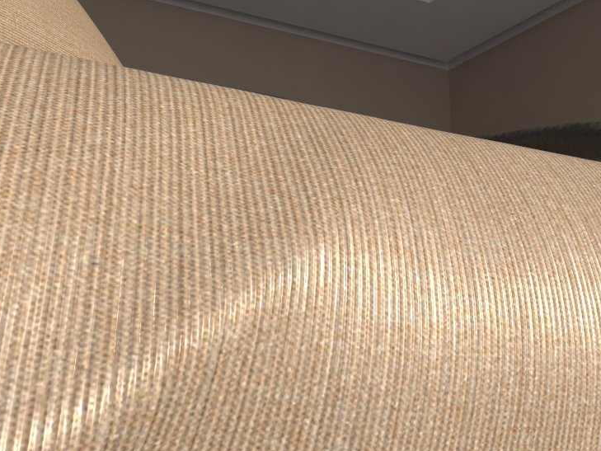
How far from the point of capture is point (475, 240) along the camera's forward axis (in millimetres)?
298

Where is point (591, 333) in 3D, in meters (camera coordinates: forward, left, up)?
(0.30, -0.13, -0.05)

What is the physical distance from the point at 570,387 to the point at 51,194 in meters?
0.21

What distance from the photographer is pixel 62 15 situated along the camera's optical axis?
2.36 ft

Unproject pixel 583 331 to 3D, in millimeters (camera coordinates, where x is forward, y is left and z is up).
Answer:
(300, -122, -46)

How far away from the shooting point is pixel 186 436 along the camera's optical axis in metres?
0.22

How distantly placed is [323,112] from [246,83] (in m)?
3.80

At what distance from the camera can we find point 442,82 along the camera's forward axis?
458cm

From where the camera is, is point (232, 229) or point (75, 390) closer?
point (75, 390)

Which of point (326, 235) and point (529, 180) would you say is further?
point (529, 180)

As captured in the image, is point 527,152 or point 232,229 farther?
point 527,152

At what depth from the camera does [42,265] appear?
218 millimetres

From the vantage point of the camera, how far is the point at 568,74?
148 inches

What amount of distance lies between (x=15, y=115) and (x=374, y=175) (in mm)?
132

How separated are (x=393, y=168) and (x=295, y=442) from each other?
124 mm

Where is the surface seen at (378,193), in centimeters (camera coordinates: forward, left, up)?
(29, -3, 1)

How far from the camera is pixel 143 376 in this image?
0.21 m

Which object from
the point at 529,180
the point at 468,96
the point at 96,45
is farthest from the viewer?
the point at 468,96

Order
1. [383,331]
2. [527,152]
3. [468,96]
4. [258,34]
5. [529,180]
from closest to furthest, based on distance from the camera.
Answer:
[383,331], [529,180], [527,152], [258,34], [468,96]

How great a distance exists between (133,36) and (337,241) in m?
3.84

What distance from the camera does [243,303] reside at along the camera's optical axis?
23 centimetres

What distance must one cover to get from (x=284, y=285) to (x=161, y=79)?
0.12 m

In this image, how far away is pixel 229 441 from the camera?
0.75 ft
